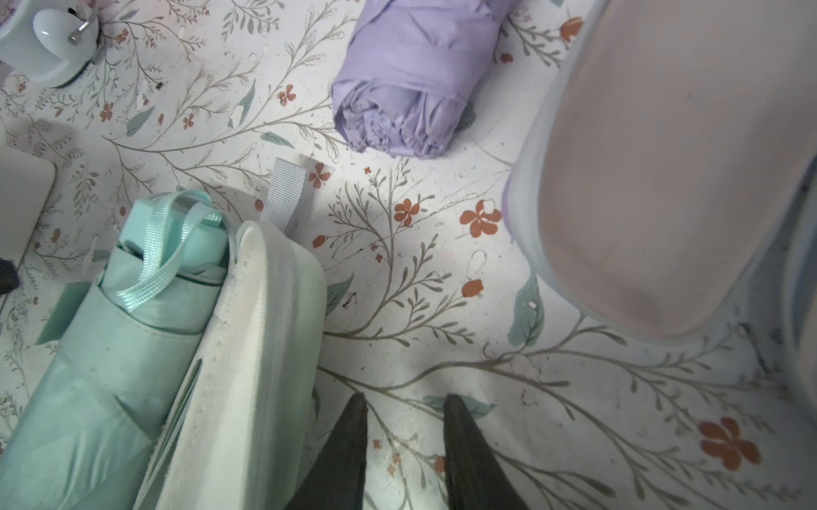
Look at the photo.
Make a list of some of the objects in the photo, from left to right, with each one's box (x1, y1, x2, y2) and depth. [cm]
- mint green folded umbrella: [0, 191, 229, 510]; 11.9 cm
- purple folded umbrella: [332, 0, 517, 159]; 10.9 cm

